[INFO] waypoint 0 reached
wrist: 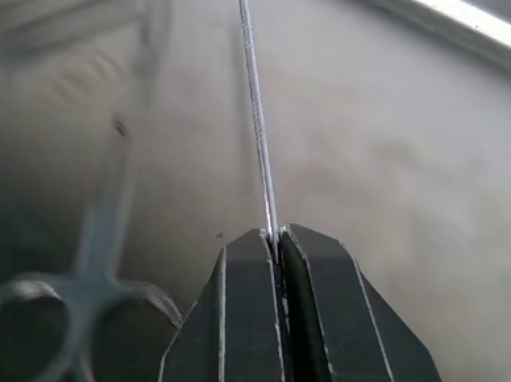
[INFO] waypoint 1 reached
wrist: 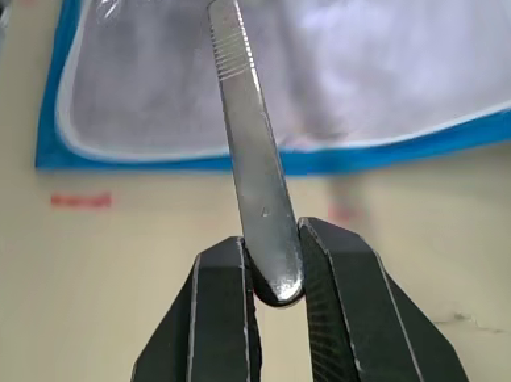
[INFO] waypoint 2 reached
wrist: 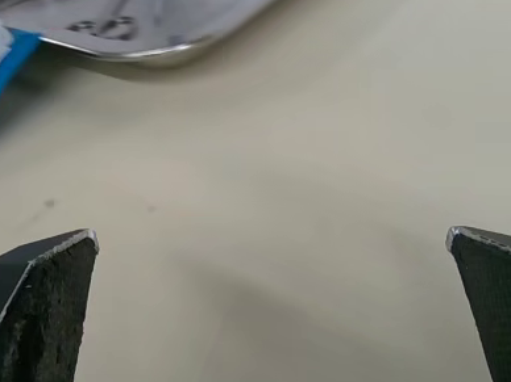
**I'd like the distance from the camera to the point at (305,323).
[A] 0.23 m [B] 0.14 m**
[B] 0.14 m

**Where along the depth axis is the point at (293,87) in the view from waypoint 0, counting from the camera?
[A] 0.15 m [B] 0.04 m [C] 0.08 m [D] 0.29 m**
[A] 0.15 m

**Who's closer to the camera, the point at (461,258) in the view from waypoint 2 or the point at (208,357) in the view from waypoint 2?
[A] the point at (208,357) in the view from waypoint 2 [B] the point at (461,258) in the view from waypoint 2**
[B] the point at (461,258) in the view from waypoint 2

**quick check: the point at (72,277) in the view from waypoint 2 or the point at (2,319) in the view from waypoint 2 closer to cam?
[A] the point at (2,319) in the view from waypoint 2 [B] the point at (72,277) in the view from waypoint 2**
[A] the point at (2,319) in the view from waypoint 2

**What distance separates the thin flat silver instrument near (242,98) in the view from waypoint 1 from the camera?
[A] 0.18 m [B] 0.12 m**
[B] 0.12 m

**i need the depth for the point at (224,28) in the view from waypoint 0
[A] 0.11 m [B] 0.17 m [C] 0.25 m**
[B] 0.17 m

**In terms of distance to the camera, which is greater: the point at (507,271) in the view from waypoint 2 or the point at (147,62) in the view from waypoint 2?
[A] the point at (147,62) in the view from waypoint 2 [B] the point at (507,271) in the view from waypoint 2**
[A] the point at (147,62) in the view from waypoint 2

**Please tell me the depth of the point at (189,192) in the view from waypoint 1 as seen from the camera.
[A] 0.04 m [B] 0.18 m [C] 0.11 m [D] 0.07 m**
[B] 0.18 m

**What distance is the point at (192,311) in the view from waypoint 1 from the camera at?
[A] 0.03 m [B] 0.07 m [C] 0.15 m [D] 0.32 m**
[B] 0.07 m

